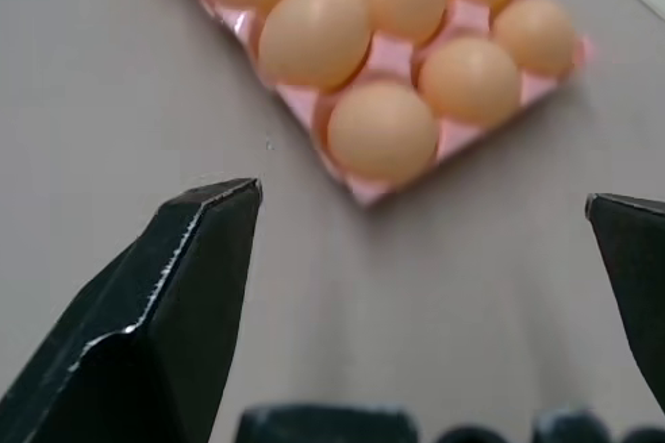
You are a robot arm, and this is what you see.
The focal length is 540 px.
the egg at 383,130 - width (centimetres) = 4
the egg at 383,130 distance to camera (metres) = 0.18
